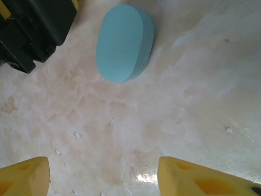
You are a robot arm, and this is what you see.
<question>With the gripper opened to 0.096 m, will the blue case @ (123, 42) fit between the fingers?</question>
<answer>Yes</answer>
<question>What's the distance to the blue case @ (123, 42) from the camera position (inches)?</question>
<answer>5.9 in</answer>
